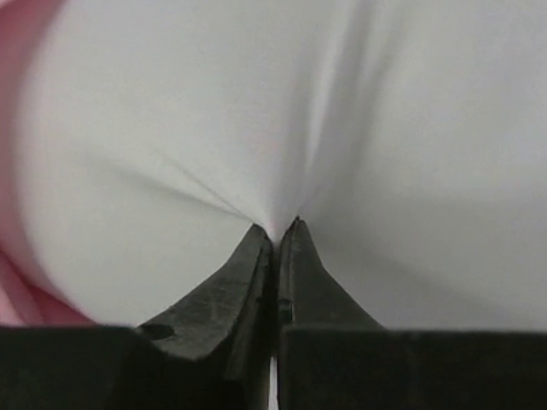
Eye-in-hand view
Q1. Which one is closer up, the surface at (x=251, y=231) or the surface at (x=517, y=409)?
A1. The surface at (x=517, y=409) is the nearer one.

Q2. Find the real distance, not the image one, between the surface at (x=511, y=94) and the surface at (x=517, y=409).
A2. Best guess: 5.4 in.

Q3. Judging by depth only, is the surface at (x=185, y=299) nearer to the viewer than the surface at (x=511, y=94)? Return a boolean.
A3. true

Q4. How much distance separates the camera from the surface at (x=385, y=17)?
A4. About 5.9 in from the camera.

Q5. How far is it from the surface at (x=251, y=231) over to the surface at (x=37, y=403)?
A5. That's roughly 3.9 in.

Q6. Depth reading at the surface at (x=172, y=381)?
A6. 1.8 in.

